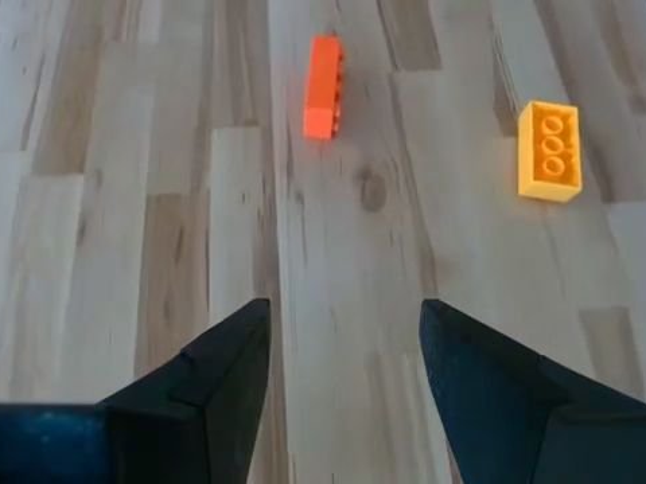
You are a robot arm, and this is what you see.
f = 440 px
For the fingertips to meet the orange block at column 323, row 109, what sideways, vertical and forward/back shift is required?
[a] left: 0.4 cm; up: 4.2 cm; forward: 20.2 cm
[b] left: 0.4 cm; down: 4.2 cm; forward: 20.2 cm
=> [a] left: 0.4 cm; up: 4.2 cm; forward: 20.2 cm
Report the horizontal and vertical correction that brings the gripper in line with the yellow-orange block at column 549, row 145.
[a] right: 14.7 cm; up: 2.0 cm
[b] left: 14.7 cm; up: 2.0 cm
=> [a] right: 14.7 cm; up: 2.0 cm
